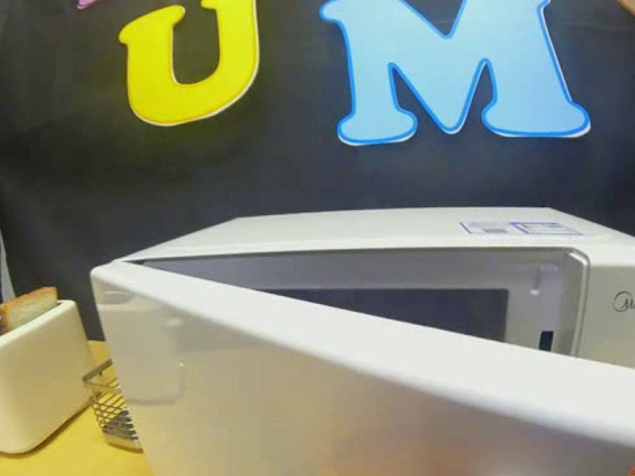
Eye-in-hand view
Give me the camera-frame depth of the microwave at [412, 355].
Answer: Roughly 0.112 metres.
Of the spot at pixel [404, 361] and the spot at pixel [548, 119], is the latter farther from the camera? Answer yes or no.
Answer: Yes.
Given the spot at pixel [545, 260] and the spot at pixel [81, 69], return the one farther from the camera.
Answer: The spot at pixel [81, 69].
